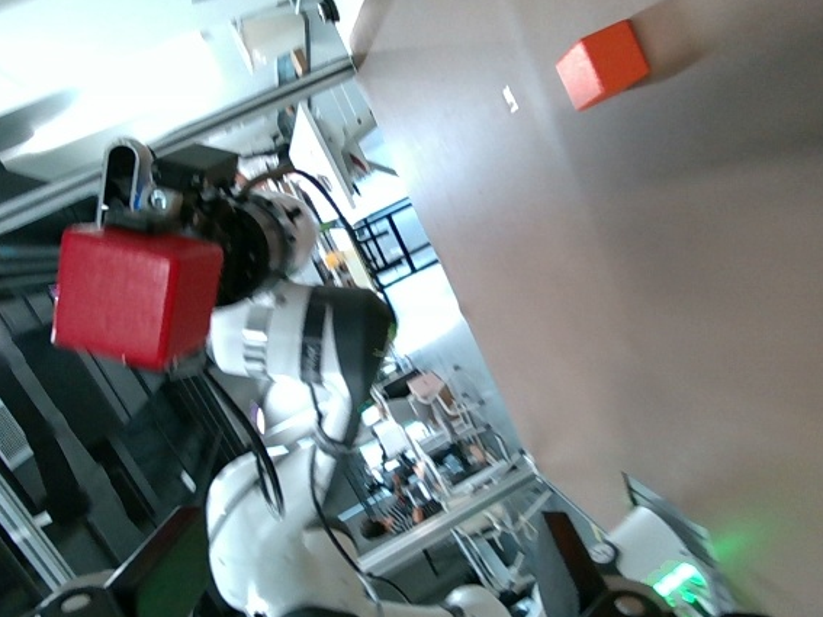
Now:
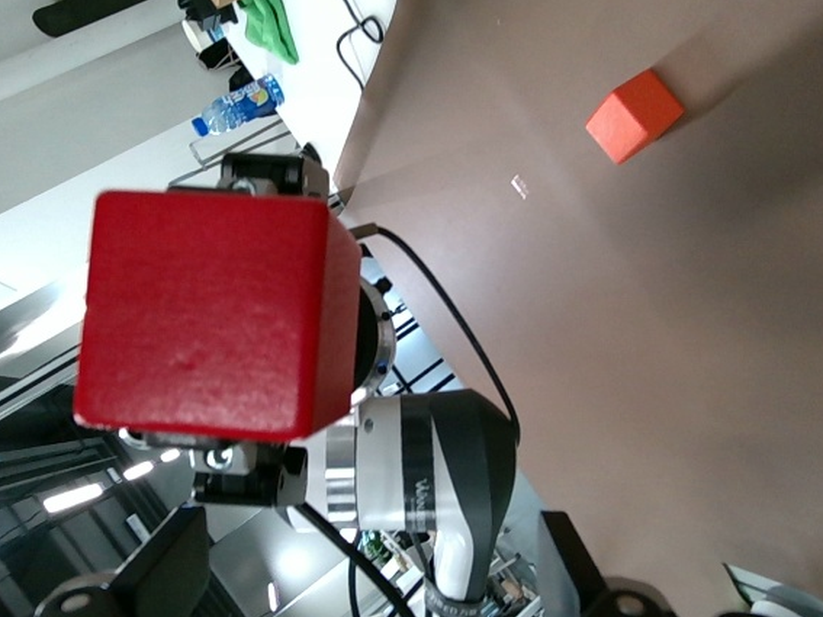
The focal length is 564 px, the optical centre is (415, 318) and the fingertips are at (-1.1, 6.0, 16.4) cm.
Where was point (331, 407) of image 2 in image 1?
[185, 343]
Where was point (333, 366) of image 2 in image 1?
[185, 326]
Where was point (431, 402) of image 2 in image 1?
[333, 295]
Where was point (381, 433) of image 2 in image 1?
[291, 310]
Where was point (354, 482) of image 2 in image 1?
[266, 344]
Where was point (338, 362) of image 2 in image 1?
[191, 322]
